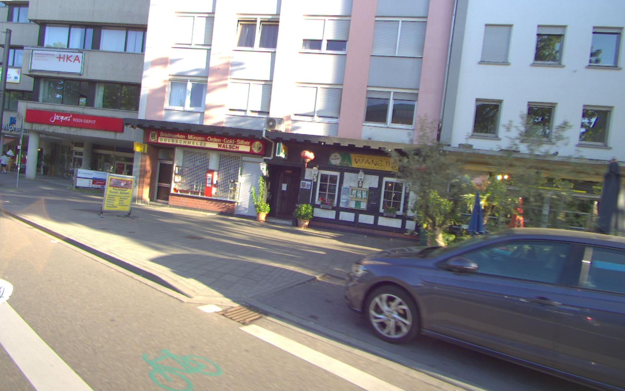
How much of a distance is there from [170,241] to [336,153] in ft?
26.7

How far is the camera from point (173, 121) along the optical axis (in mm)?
15743

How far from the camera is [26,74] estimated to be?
23739 mm

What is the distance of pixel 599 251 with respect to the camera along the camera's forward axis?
282 centimetres

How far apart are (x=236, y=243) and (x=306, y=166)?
6.24 m

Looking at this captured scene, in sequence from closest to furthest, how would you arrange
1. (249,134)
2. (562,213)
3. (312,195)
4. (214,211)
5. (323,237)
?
(562,213) → (323,237) → (249,134) → (312,195) → (214,211)

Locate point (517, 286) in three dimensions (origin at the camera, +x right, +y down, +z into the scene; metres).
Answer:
(1.92, 0.74, 3.02)

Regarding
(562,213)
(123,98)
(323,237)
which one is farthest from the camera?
(123,98)

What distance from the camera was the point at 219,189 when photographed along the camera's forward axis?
1570 cm

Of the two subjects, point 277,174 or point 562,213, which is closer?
point 562,213

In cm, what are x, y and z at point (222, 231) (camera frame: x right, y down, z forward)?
(-312, 89, 1095)

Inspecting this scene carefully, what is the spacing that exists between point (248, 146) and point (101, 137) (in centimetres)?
1463

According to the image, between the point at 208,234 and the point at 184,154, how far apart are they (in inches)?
300

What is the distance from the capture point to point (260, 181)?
14.3 meters

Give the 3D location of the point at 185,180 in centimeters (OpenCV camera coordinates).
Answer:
(-645, -115, 1612)

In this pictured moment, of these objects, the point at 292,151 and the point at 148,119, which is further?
the point at 148,119

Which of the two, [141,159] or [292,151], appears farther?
[141,159]

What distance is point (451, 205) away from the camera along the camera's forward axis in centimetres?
570

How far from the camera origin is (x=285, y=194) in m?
15.6

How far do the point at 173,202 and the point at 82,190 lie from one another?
838cm

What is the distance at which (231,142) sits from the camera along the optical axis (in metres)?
15.0

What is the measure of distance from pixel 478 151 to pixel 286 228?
26.0 feet

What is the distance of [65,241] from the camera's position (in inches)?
271
